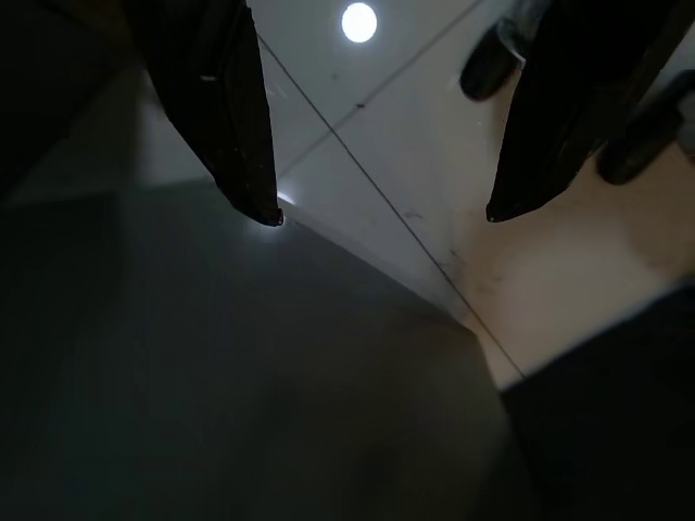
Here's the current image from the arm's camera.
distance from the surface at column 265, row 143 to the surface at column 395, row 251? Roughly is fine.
~67 cm

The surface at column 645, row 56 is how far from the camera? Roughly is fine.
~6 cm

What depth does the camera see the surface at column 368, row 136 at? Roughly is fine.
~69 cm

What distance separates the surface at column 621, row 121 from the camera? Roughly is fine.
~7 cm

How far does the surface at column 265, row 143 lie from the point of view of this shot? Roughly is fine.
~10 cm

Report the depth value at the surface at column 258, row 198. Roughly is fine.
~10 cm

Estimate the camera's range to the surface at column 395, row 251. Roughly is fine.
~76 cm

